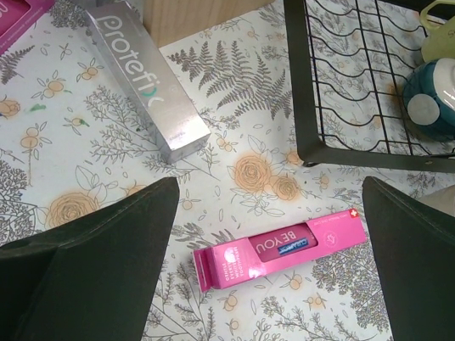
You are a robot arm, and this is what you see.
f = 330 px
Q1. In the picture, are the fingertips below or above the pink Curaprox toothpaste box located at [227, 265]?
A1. Above

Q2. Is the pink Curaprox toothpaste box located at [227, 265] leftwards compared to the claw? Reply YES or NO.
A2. YES

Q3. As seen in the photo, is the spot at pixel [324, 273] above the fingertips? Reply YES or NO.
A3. NO

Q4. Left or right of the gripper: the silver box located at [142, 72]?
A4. Left

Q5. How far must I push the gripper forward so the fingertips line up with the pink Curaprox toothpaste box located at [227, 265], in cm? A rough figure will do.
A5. About 2 cm

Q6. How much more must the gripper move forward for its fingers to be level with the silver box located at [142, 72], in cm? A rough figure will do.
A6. About 17 cm

